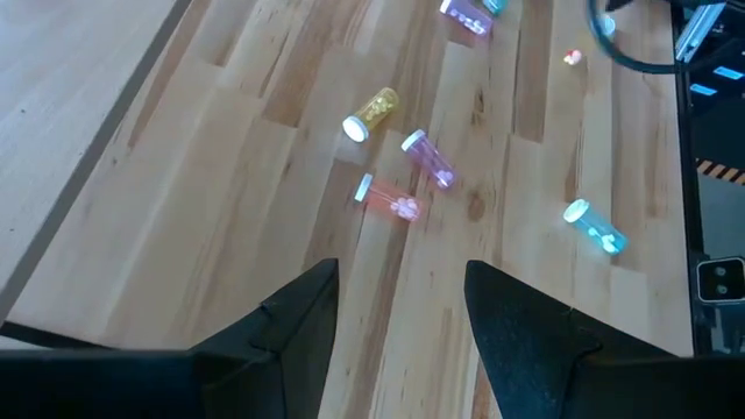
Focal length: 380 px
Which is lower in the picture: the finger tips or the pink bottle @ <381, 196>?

The finger tips.

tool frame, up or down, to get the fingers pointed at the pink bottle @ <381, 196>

Down.

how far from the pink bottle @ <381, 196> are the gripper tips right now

About 26.3 centimeters.

